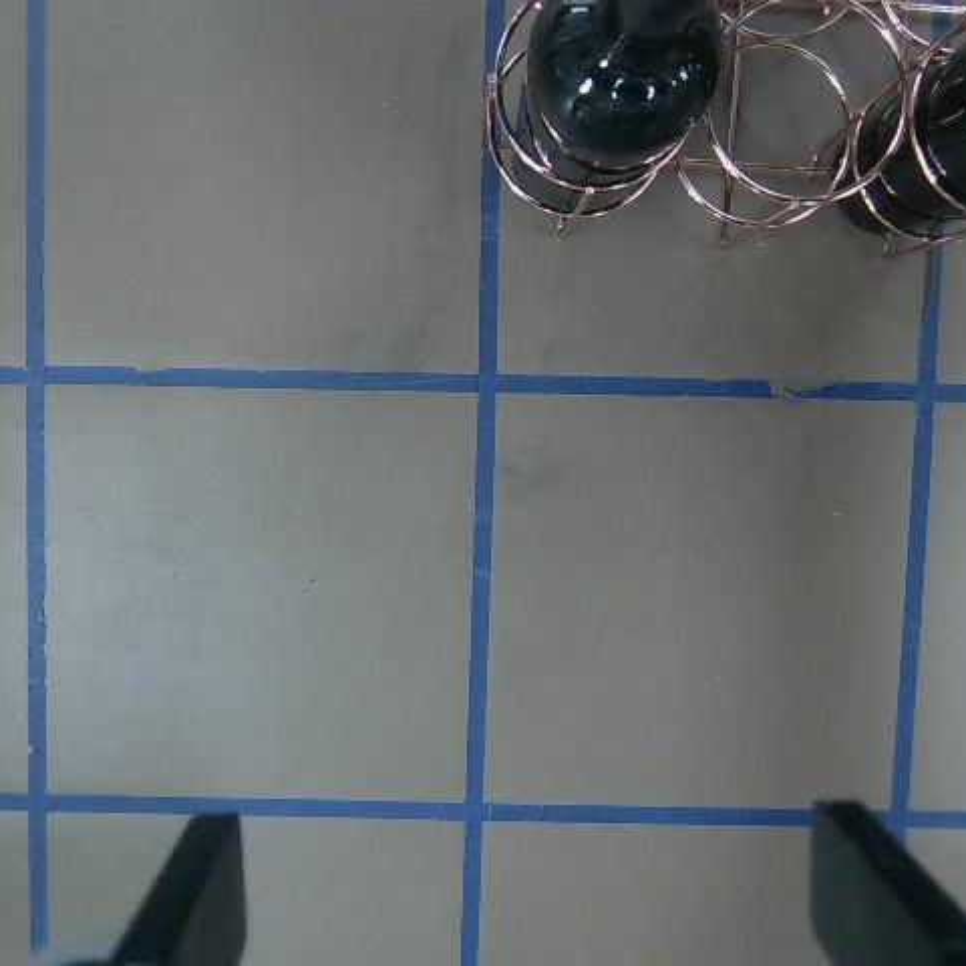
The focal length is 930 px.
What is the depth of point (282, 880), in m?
0.52
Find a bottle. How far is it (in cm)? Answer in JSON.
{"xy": [622, 71], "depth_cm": 31.5}
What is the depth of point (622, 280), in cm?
49.8
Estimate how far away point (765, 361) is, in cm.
50.1
